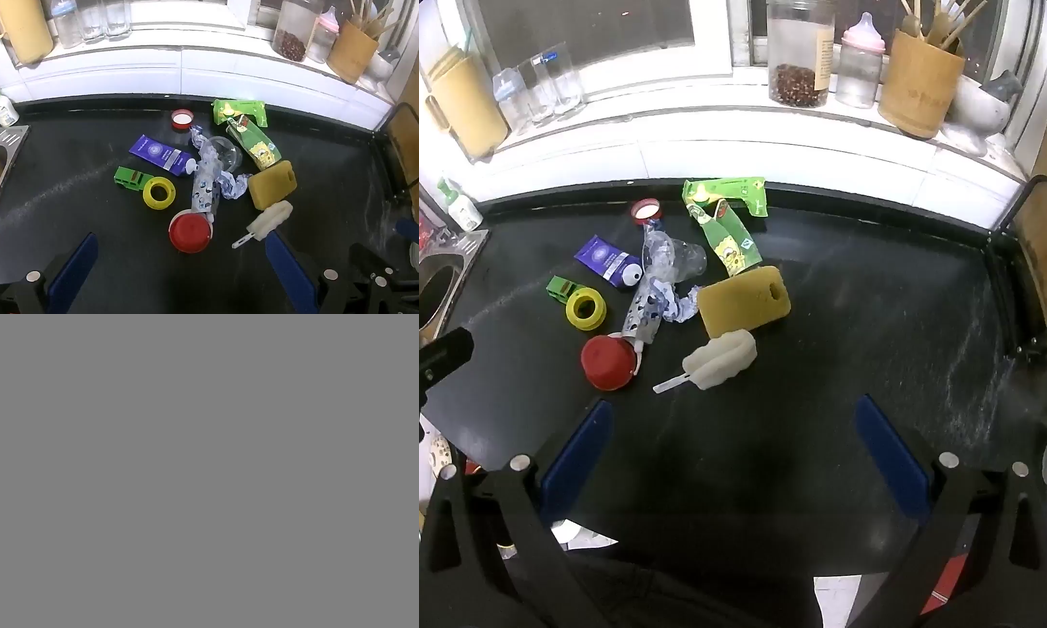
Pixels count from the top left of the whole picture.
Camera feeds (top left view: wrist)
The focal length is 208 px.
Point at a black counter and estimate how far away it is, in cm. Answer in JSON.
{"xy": [145, 292], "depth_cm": 30.1}
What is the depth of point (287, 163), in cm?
37.1
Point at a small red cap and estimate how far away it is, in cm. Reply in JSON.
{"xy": [182, 119], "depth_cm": 46.9}
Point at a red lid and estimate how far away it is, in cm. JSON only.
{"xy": [190, 232], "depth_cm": 31.1}
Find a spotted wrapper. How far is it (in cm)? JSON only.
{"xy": [205, 188], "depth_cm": 37.4}
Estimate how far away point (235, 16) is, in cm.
35.1
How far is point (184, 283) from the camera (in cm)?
31.1
